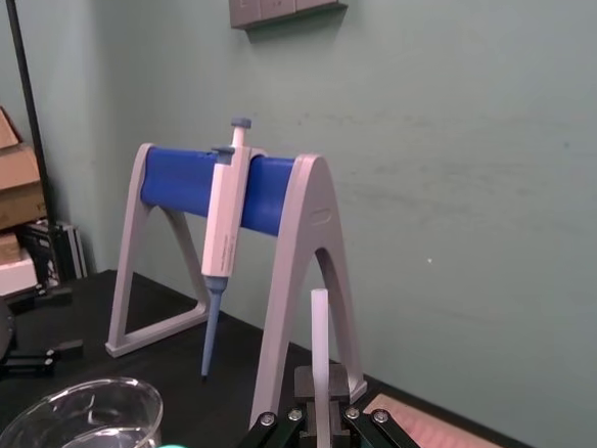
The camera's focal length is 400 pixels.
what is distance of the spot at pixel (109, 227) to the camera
143.6 centimeters
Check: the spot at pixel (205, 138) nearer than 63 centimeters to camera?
no
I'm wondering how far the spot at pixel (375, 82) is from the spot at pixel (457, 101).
14.4 centimeters
